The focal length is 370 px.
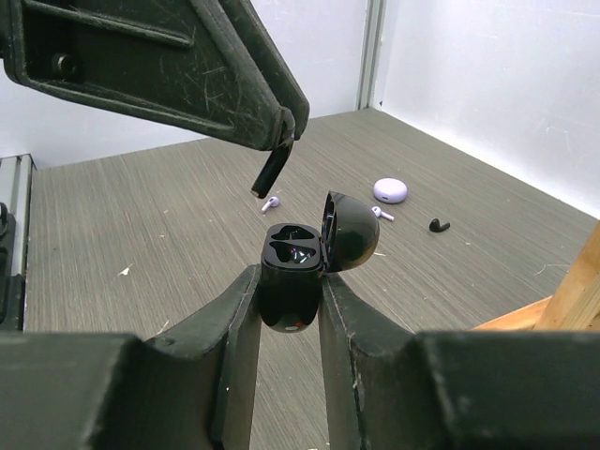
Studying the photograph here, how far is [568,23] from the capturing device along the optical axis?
0.511m

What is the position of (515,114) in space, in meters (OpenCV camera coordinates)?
(0.365, -0.190, 0.605)

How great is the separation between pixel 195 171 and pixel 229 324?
55.0 centimetres

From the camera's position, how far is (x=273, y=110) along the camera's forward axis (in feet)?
0.348

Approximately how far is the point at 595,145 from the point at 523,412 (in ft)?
2.137

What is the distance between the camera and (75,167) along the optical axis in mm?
610

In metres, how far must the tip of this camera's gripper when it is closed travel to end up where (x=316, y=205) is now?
0.383

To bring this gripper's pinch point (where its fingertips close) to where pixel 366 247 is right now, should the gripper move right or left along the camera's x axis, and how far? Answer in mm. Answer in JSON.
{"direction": "right", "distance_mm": 24}

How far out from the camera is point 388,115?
82.3cm

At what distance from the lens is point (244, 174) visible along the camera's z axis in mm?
596

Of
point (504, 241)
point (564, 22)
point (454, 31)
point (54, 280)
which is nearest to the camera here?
point (54, 280)

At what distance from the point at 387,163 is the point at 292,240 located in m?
0.548

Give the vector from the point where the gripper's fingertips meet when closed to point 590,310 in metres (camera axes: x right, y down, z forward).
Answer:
(0.232, 0.046, 0.134)

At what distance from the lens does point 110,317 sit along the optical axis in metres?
0.361

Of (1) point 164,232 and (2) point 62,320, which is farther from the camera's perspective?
(1) point 164,232

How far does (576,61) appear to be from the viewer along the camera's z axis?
0.513 meters

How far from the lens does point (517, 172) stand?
24.35 inches

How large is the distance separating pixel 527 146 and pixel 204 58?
649mm

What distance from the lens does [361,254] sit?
0.114 m

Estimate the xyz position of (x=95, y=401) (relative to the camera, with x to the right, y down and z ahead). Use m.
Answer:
(-0.018, 0.016, 0.033)

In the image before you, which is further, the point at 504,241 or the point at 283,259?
the point at 504,241

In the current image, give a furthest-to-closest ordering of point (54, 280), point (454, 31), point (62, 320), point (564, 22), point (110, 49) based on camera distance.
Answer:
point (454, 31)
point (564, 22)
point (54, 280)
point (62, 320)
point (110, 49)

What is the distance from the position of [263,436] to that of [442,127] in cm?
67.0

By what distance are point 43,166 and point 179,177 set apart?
11.24 inches

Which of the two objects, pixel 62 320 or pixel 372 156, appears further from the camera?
pixel 372 156

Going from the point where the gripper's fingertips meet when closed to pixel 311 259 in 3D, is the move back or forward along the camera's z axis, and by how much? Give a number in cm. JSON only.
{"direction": "back", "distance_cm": 3.3}

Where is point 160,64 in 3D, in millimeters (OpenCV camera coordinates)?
(-40, -49, 110)
